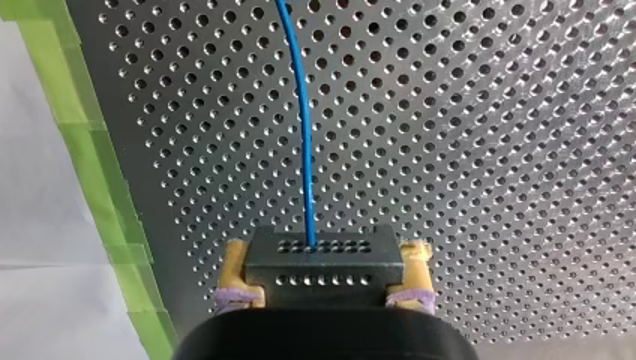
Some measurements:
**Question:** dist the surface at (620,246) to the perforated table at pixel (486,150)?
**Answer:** roughly 17.7 centimetres

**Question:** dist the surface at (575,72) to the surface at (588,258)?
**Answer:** roughly 19.3 centimetres

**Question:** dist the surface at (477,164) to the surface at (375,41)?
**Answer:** roughly 13.9 centimetres

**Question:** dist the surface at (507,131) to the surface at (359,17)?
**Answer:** roughly 15.0 centimetres

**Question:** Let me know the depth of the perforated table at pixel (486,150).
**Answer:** roughly 37.5 centimetres

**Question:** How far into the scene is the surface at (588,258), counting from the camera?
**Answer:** roughly 43.6 centimetres

